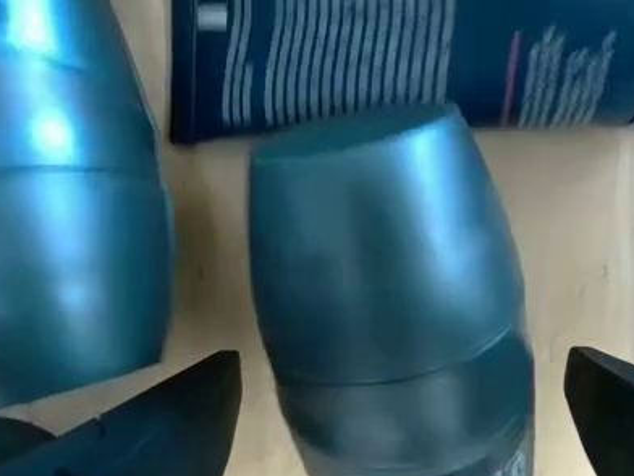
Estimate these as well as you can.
Seen from the camera, to align the gripper with the grey mini bottle at (10, 212), should I move the gripper right or left?
left
The gripper is over the grey Dove roll-on bottle at (385, 264) and must go to the grey mini bottle at (10, 212). Which way across the image should it move, left or right?
left
